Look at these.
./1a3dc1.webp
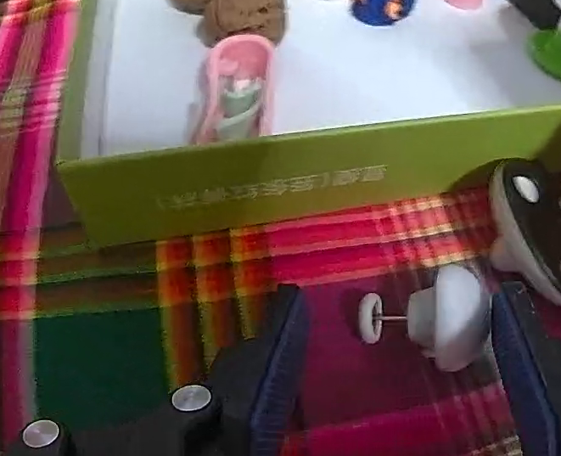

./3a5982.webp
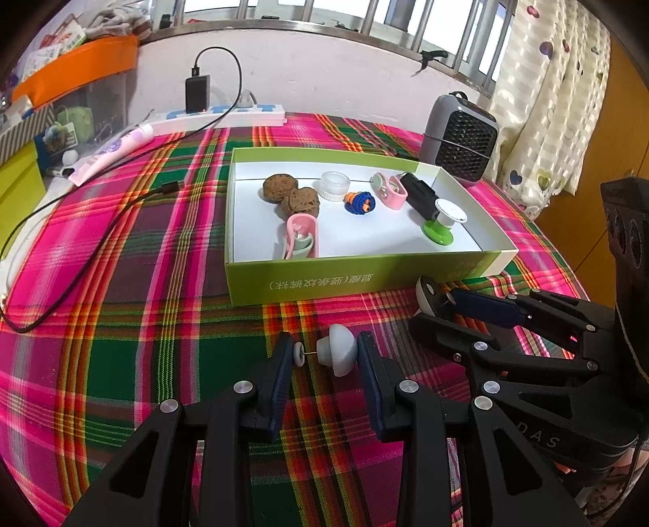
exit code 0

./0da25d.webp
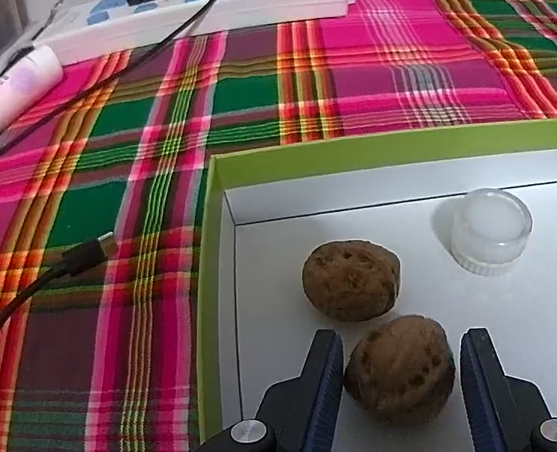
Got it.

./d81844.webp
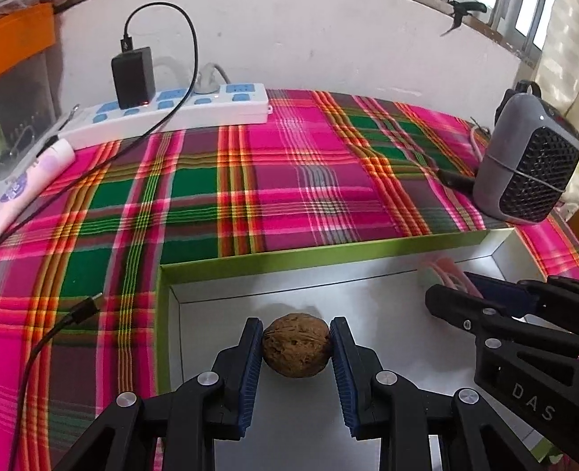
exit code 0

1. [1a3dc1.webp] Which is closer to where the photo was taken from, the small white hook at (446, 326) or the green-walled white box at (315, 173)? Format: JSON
{"value": "small white hook"}
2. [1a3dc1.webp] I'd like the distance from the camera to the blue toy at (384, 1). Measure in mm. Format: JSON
{"value_mm": 185}
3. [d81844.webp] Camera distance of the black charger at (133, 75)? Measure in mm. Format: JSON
{"value_mm": 222}
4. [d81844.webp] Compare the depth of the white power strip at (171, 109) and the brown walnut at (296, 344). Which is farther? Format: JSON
{"value": "white power strip"}
